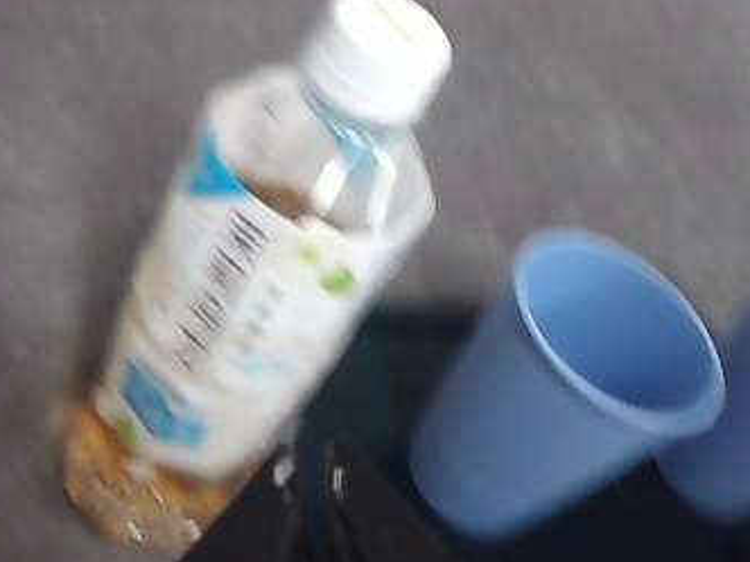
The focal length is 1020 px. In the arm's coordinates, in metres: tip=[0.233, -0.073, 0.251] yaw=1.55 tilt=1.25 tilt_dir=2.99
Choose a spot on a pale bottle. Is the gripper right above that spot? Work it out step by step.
Pale bottle: pixel (256, 278)
Spot straight below the gripper: below the image
Offset right in the image ≈ 0.013 m
Offset up in the image ≈ 0.118 m
Image right, in the arm's axes = (cos(yaw), sin(yaw)) = (cos(1.55), sin(1.55)) = (0.021, 1.000)
Image up, in the arm's axes = (-sin(yaw), cos(yaw)) = (-1.000, 0.021)
Move = offset right * image right + offset up * image up = 0.013 * (0.021, 1.000) + 0.118 * (-1.000, 0.021) = (-0.118, 0.015) m
Target = tip + move = (0.233, -0.073) + (-0.118, 0.015) = (0.115, -0.058) m
Distance to move = sqrt((-0.118)^2 + 0.015^2) = 0.119 m
Lined up (within 0.02 m)? 0.119 >= 0.02, so no
